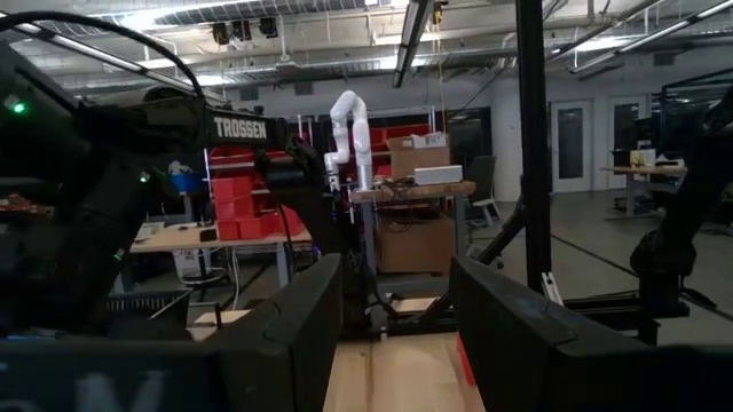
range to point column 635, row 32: 181.9 inches
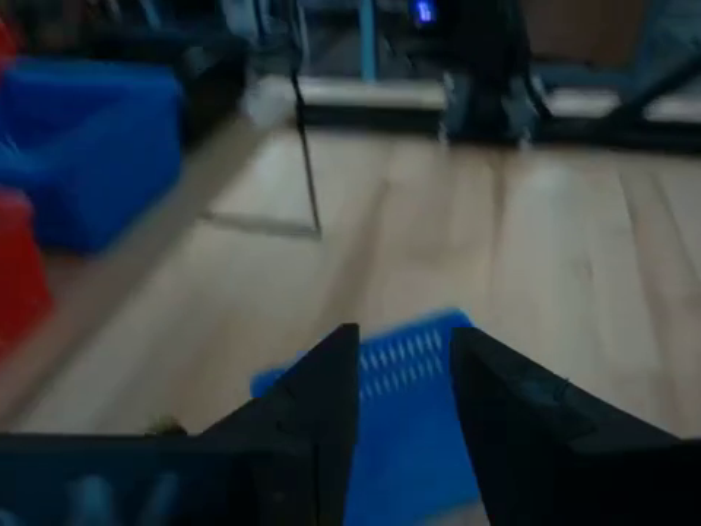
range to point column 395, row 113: 28.1 inches
